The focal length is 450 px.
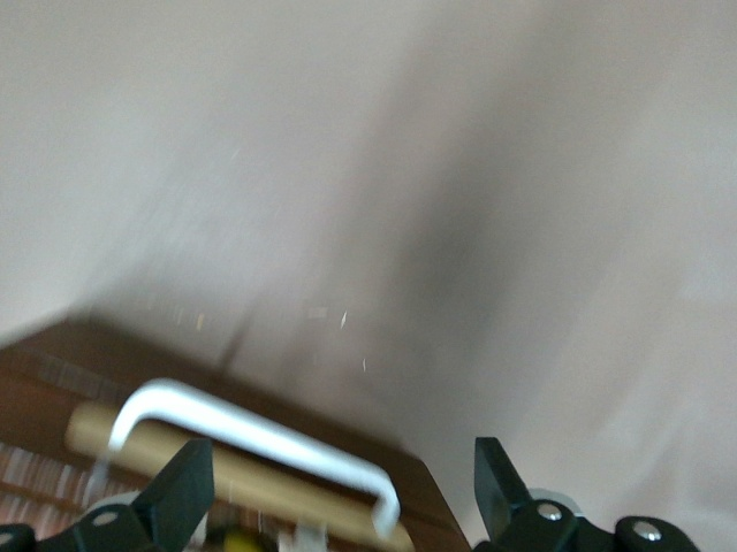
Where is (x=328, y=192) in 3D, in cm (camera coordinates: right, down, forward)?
(-3.7, -7.7, 38.7)

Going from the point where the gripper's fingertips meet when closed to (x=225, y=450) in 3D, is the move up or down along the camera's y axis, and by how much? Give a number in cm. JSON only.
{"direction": "down", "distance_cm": 3.3}

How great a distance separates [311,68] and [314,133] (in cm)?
5.3

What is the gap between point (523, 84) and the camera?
406 mm

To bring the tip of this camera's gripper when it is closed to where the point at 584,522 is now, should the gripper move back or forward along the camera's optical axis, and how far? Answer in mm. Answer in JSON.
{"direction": "back", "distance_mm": 60}

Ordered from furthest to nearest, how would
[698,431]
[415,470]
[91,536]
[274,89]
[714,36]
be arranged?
[698,431]
[714,36]
[415,470]
[274,89]
[91,536]

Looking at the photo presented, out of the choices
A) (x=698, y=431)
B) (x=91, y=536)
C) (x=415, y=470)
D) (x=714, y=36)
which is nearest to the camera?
(x=91, y=536)

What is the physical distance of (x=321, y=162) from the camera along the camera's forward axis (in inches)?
15.05

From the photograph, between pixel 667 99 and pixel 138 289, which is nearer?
pixel 138 289

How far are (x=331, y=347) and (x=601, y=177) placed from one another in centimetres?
31.0

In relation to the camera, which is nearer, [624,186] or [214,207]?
[214,207]

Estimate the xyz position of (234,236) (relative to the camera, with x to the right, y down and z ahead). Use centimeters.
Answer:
(-11.6, -3.8, 37.7)

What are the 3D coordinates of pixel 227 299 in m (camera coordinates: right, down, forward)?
(-0.124, 0.016, 0.383)

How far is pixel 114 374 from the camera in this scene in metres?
0.293

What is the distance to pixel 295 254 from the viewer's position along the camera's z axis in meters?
0.389

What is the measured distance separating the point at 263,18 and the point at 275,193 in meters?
0.139

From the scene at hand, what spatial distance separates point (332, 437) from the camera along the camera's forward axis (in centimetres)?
37.6

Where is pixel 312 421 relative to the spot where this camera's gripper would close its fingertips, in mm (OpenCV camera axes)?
(-41, 60, 224)

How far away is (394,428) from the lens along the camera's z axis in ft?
1.408

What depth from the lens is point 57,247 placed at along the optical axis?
13.86 inches

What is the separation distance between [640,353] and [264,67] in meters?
0.465

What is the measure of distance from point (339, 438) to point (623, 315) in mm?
317

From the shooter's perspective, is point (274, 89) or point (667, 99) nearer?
point (274, 89)

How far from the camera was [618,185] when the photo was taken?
440 mm

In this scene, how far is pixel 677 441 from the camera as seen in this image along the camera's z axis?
1.631 ft

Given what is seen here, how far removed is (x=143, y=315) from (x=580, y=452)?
0.455m

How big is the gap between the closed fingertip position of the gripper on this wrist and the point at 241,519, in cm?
9.9
